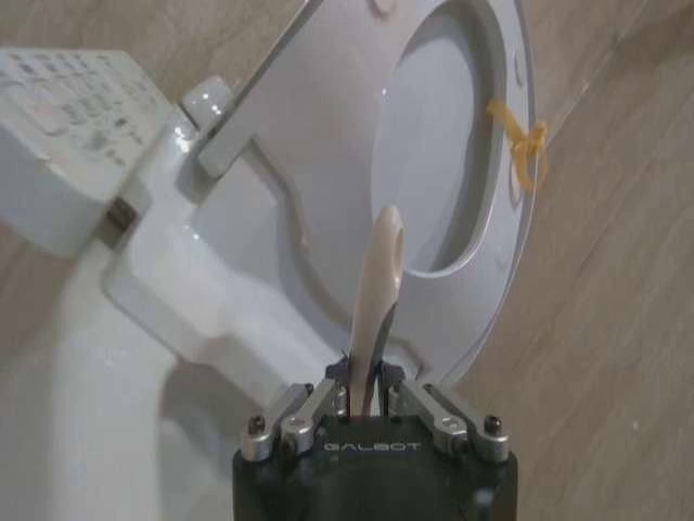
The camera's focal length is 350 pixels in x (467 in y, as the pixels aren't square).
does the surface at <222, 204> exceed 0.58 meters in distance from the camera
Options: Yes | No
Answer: No
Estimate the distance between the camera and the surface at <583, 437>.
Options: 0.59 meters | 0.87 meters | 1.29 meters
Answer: 0.59 meters
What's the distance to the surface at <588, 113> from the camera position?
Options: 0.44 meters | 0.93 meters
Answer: 0.93 meters
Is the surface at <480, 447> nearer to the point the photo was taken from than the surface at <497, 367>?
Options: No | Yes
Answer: Yes
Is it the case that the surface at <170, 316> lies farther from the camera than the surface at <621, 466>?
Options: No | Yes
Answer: No
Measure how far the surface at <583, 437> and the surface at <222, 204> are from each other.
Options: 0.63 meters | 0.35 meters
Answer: 0.63 meters
